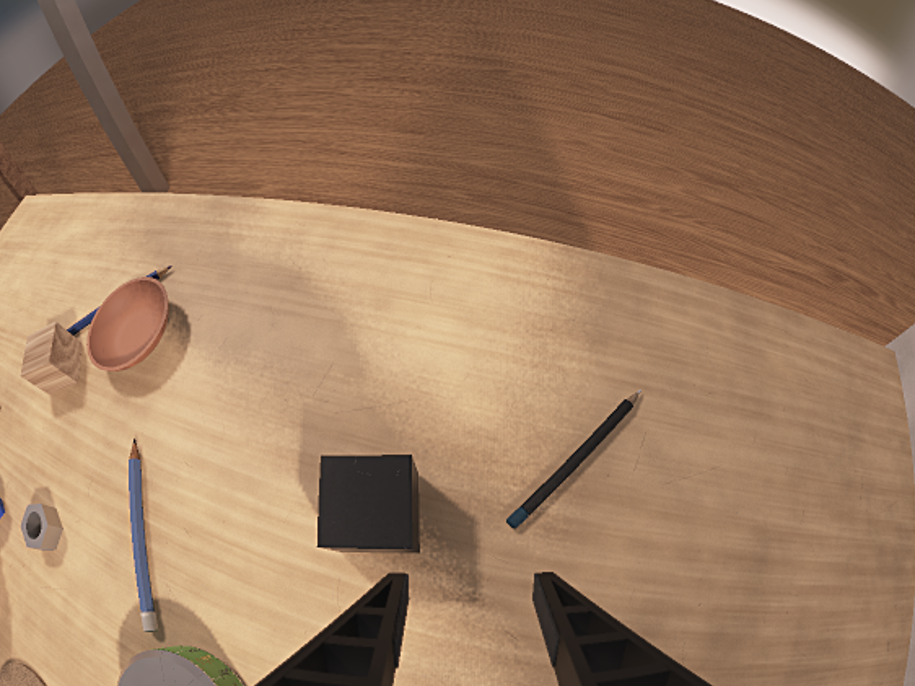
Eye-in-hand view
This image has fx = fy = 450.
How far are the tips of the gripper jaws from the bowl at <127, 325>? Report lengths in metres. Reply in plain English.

About 0.338m from the bowl at <127, 325>.

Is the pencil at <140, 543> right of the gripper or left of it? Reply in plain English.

Looks like left.

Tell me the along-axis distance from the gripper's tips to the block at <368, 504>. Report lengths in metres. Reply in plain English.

Roughly 0.091m.

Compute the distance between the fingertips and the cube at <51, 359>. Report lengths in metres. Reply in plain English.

About 0.347m.

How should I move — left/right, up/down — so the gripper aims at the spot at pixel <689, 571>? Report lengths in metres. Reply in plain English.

0.136m right and 0.070m down, then it's aligned.

